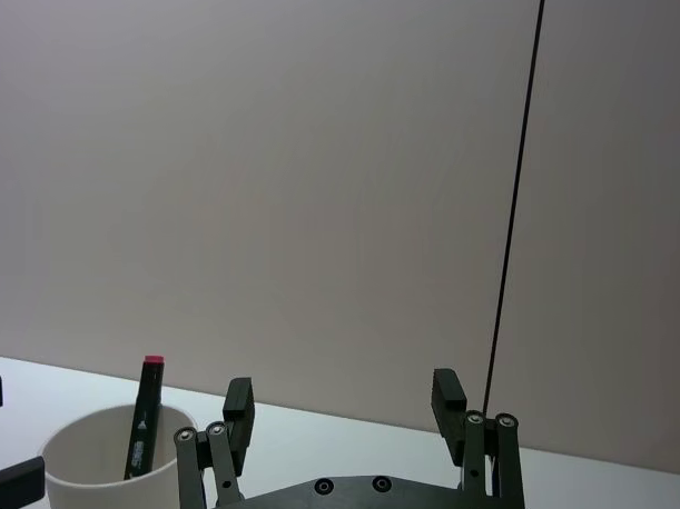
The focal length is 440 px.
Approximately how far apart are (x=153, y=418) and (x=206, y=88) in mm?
342

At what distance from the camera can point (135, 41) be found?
1.558ft

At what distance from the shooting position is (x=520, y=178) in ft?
1.407

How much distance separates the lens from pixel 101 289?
540 millimetres

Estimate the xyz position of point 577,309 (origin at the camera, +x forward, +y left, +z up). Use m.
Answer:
(0.440, -0.237, -0.055)

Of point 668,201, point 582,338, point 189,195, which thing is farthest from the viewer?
point 189,195

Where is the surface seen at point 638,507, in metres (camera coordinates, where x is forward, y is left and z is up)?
(0.403, -0.274, -0.233)

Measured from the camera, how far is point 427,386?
48.6 cm

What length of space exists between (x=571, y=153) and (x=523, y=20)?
0.131 meters

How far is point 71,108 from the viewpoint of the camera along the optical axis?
0.503 metres

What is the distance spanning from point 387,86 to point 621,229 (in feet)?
0.865

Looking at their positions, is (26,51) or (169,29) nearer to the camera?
(169,29)

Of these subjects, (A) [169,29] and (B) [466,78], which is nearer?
(B) [466,78]

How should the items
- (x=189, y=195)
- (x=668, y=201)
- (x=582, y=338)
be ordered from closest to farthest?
1. (x=668, y=201)
2. (x=582, y=338)
3. (x=189, y=195)

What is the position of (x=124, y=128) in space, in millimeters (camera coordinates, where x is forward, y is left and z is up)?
(496, 247, 145)

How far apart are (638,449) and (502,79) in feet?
1.318

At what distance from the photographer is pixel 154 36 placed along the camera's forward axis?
0.470m

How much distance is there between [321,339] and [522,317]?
8.55 inches

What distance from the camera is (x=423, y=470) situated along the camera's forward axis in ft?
1.408

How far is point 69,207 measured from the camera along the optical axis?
0.526 m

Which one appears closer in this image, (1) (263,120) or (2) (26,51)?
(1) (263,120)

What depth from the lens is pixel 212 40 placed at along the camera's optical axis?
460 millimetres

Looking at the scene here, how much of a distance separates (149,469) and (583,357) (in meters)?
0.411
